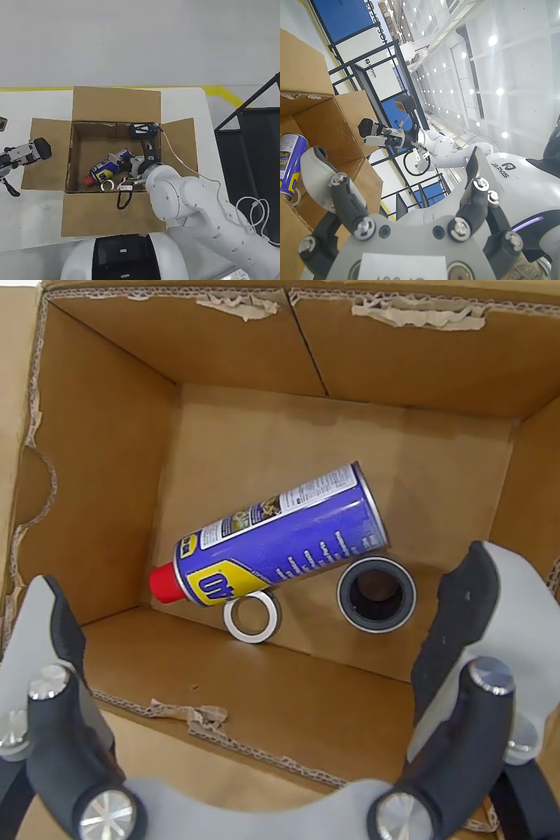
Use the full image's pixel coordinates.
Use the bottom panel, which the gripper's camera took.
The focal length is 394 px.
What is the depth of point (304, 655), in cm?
34.6
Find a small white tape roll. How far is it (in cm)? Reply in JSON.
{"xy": [252, 617], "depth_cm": 35.6}
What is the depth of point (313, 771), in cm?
20.0
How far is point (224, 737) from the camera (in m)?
0.212
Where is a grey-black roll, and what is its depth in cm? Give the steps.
Location: (375, 593)
Edges: (337, 595), (416, 595)
Size in the image = 416 - 337 = 79 px
Real size ~ 5.2 cm
Depth = focal length * real size / size in the image = 394 * 5.2 / 79 = 25.9 cm
